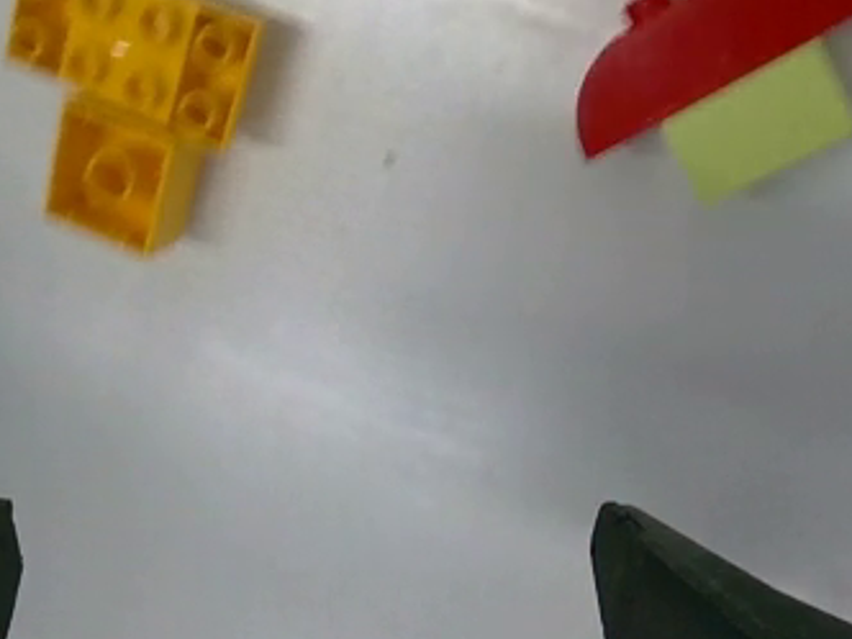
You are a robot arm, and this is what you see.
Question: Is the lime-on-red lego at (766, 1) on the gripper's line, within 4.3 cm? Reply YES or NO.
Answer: NO

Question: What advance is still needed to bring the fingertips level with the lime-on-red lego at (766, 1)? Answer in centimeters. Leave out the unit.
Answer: 9.7

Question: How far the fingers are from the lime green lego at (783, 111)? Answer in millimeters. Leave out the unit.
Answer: 125

